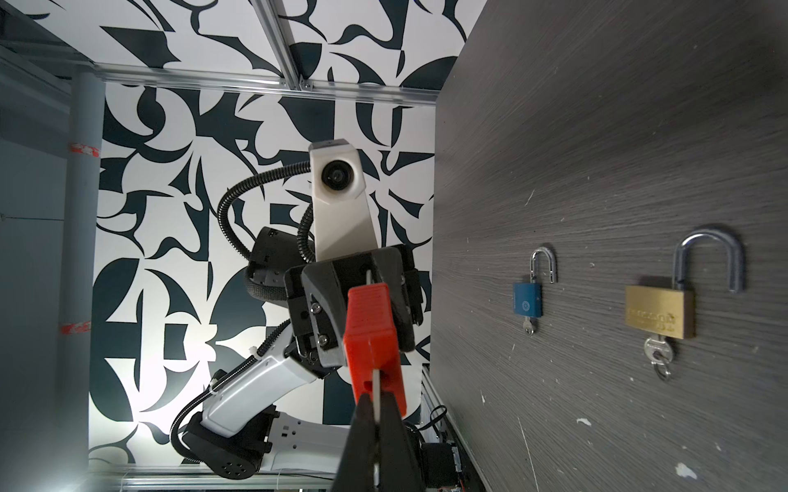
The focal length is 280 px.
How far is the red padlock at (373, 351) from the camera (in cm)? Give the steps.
True size ≈ 1.9 cm
Opposite edges: (346, 356), (398, 348)
Size in pixels = √((398 - 346)² + (356 - 348)²) = 53 px
Distance = focal length · true size / size in pixels = 280 · 1.9 / 53 = 10.0 cm
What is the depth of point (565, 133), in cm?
27.1
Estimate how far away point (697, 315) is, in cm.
16.1
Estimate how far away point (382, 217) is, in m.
0.82
